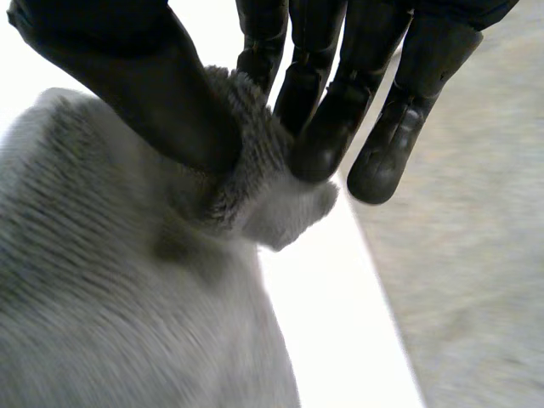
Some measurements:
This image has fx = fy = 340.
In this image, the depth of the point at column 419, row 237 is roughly 0.636 m.
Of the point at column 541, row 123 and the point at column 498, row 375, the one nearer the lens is the point at column 498, row 375.
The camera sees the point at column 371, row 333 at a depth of 0.505 m.
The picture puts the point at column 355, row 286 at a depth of 0.541 m.
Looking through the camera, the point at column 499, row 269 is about 0.544 m away.
